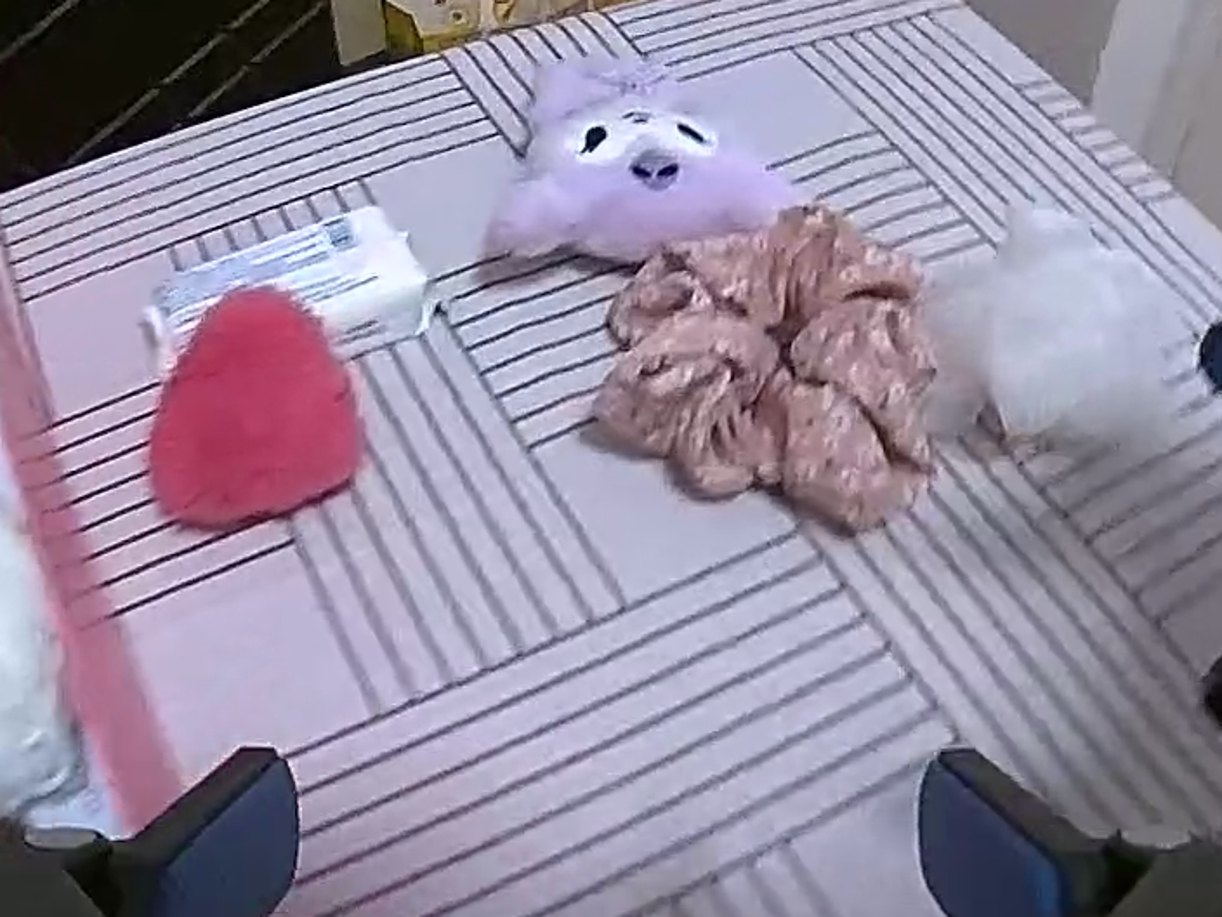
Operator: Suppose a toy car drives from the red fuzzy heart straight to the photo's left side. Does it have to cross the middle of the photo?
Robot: no
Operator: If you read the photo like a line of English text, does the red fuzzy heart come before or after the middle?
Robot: before
